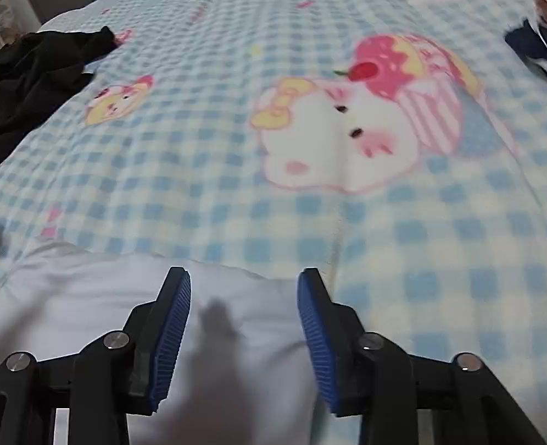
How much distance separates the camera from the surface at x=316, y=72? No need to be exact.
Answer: The depth is 30 cm.
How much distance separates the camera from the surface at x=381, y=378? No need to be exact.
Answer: The depth is 7 cm.
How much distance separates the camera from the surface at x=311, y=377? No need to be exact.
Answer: The depth is 11 cm.
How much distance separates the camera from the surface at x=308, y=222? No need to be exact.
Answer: The depth is 18 cm.
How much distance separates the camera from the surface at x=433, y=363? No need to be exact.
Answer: The depth is 8 cm.
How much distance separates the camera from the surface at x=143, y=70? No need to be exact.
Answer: The depth is 42 cm.
